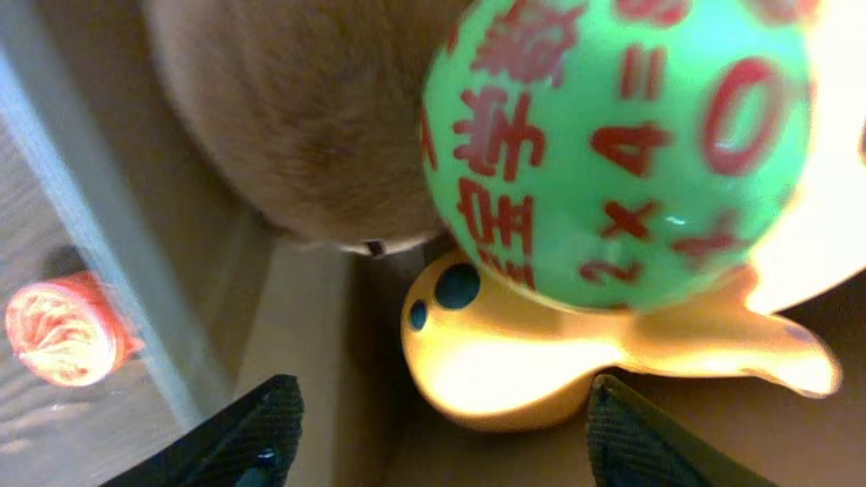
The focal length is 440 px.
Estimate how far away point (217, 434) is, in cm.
6.9
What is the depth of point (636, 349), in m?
0.098
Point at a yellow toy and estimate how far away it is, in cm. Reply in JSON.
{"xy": [568, 365], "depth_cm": 10.6}
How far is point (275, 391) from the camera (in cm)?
8.7
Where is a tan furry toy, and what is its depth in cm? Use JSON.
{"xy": [299, 122], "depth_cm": 8.7}
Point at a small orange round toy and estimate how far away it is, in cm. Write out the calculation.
Position in the image: (61, 332)
Edges: (33, 284), (100, 379)
Span in pixels = sqrt((100 - 33)^2 + (379 - 284)^2) = 116 px
Physical span ≈ 5.2 cm
Distance = focal length * physical span / span in pixels = 440 * 5.2 / 116 = 19.7 cm
